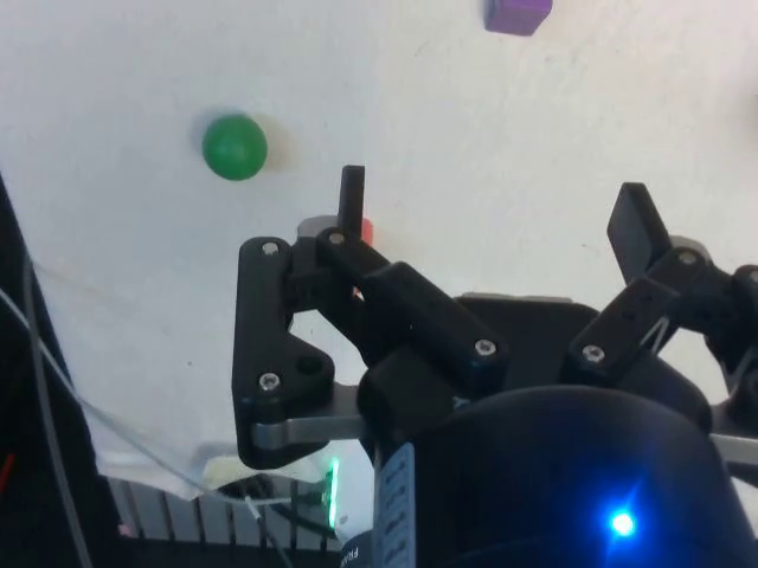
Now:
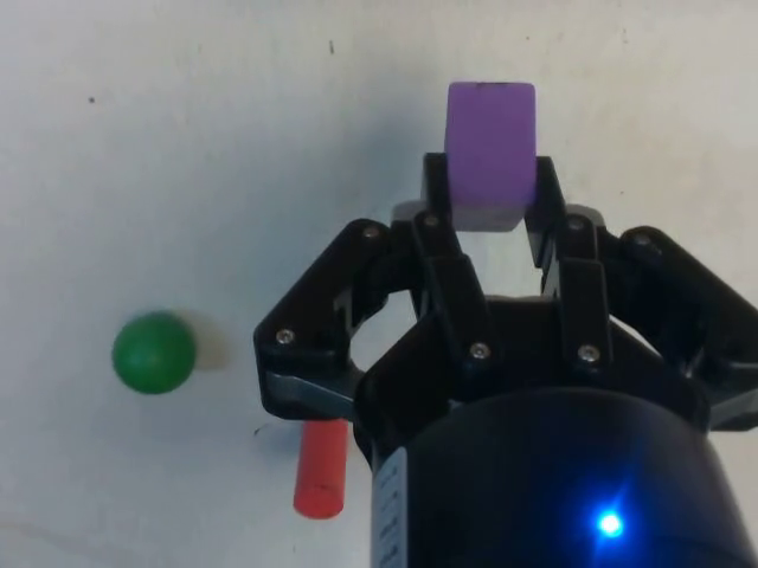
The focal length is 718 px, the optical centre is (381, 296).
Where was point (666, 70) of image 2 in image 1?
out of view
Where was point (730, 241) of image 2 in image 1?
[691, 101]
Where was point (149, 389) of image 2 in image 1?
[227, 175]
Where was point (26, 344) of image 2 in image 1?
[125, 132]
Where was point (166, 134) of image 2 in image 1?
out of view
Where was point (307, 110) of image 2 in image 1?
out of view
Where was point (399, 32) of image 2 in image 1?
out of view
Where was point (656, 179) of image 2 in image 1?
[645, 43]
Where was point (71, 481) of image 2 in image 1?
[140, 255]
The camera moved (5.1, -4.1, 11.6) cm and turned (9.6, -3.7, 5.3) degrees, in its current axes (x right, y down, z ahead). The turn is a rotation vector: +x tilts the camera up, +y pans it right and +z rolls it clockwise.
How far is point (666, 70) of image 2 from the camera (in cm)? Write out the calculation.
In image 1: out of view, so can't triangulate
Estimated depth: about 31.6 cm
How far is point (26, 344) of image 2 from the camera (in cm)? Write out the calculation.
In image 1: (125, 132)
Lens distortion: small
With the camera's turn undone = (125, 132) rotated by (-9.6, 3.7, -5.3) degrees = (173, 278)
Shift in x = 173 - 26 = 147 px
Pixels from centre = 173 - 381 = -208 px
Depth = (focal length * move right - pixels from centre * move ahead) / shift = (718 * 5.1 - (-208) * 11.6) / 147 = (3661.8 - (-2412.8)) / 147 = 6074.6 / 147 = 41.3 cm
